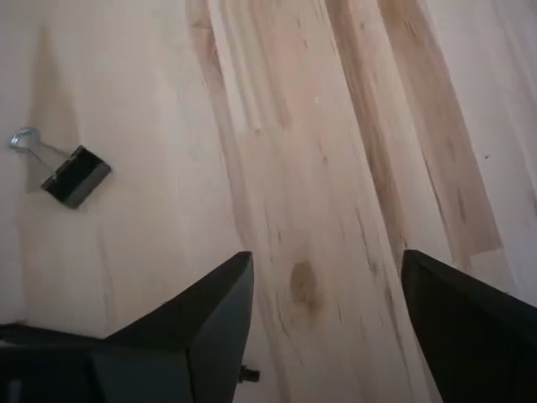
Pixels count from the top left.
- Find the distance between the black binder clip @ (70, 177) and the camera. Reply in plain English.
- In this image, the depth of the black binder clip @ (70, 177) is roughly 21.3 cm.
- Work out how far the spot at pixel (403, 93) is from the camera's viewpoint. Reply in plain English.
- The camera's distance to the spot at pixel (403, 93) comes out to 26.6 cm.
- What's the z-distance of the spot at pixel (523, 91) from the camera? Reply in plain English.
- Along the camera's viewing axis, the spot at pixel (523, 91) is 28.1 cm out.
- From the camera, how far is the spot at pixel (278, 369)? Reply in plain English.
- Measured from the camera, the spot at pixel (278, 369) is 21.7 cm away.
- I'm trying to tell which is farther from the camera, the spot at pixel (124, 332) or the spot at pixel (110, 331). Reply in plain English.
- When the spot at pixel (124, 332) and the spot at pixel (110, 331) are compared by camera distance, the farther is the spot at pixel (110, 331).
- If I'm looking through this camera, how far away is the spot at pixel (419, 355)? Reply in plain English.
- The picture puts the spot at pixel (419, 355) at a depth of 22.9 cm.
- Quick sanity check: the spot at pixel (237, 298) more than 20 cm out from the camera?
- Nope.
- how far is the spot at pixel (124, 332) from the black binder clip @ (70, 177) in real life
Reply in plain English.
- The direct distance between the black binder clip @ (70, 177) and the spot at pixel (124, 332) works out to 17.7 cm.
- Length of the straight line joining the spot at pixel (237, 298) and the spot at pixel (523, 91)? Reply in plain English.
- Measured point to point, the spot at pixel (237, 298) and the spot at pixel (523, 91) are 31.4 cm apart.
